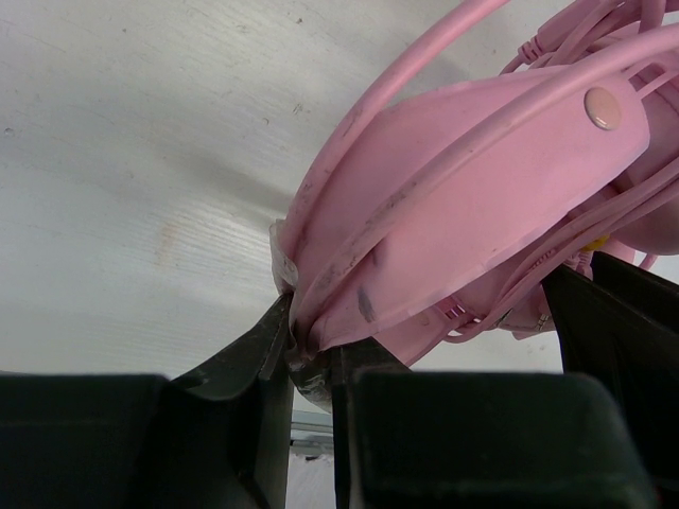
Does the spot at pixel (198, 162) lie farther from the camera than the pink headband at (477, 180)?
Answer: yes
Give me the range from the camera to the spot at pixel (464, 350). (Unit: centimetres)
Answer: In this image, the depth of the spot at pixel (464, 350) is roughly 36.8 cm.
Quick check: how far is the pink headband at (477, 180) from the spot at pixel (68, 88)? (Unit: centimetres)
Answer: The real-world distance between the pink headband at (477, 180) and the spot at pixel (68, 88) is approximately 20.3 cm.
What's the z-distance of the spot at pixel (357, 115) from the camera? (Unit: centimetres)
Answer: The distance from the camera to the spot at pixel (357, 115) is 10.2 cm.
